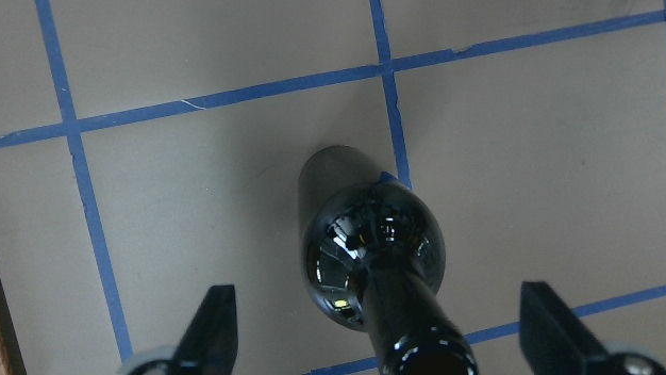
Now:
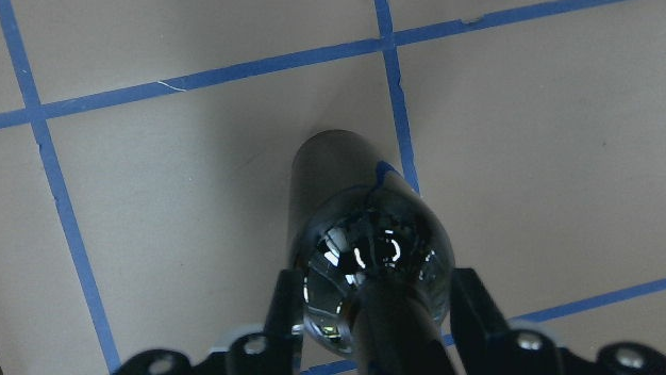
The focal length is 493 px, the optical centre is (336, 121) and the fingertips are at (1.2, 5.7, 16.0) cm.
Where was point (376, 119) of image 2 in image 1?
[375, 137]
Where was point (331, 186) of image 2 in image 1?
[336, 186]
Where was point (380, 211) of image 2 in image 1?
[381, 202]
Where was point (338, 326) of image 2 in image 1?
[348, 298]
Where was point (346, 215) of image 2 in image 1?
[351, 206]
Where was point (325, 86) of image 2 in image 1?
[329, 107]
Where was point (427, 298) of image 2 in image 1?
[423, 273]
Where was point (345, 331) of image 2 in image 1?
[354, 301]
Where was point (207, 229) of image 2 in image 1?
[221, 236]
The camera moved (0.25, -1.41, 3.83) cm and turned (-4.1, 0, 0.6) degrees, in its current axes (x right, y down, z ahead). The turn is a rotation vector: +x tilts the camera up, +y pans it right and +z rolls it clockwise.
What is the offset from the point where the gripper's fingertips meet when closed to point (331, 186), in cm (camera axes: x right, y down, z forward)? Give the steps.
Same point in image 1: (336, 186)
Lens distortion: small
Corrected for the turn = (336, 186) rotated by (4.1, 0, -0.6) degrees = (336, 150)
Disparity in y = 150 − 186 = -36 px
Pixels from centre = 150 − 121 = 29 px
Depth = (focal length × move down − pixels from centre × move ahead) / disparity = (493 × (-1.41) − 29 × 3.83) / (-36) = (-695.13 − 111.07) / (-36) = -806.2 / (-36) = 22.4 cm
Right of the camera = (x − centre x) × depth / focal length = (331 − 336) × 22.4 / 493 = -0.2 cm
Down from the camera = (y − centre y) × depth / focal length = (186 − 121) × 22.4 / 493 = 3.0 cm
From the fingertips = (right, down, depth) − fingertips = (-0.2, 3.0, 22.4) − (1.2, 5.7, 16.0) = (-1.4, -2.7, 6.4) cm
If I closed now, would that point be between the fingertips? no
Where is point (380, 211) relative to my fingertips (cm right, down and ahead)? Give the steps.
Same point in image 1: (381, 202)
Lens distortion: small
Corrected for the turn = (381, 202) rotated by (4.1, 0, -0.6) degrees = (381, 166)
Disparity in y = 166 − 211 = -45 px
Pixels from centre = 166 − 121 = 45 px
Depth = (focal length × move down − pixels from centre × move ahead) / disparity = (493 × (-1.41) − 45 × 3.83) / (-45) = (-695.13 − 172.35) / (-45) = -867.48 / (-45) = 19.3 cm
Right of the camera = (x − centre x) × depth / focal length = (380 − 336) × 19.3 / 493 = 1.7 cm
Down from the camera = (y − centre y) × depth / focal length = (211 − 121) × 19.3 / 493 = 3.5 cm
From the fingertips = (right, down, depth) − fingertips = (1.7, 3.5, 19.3) − (1.2, 5.7, 16.0) = (0.5, -2.2, 3.3) cm
If I closed now, would that point be between the fingertips? no
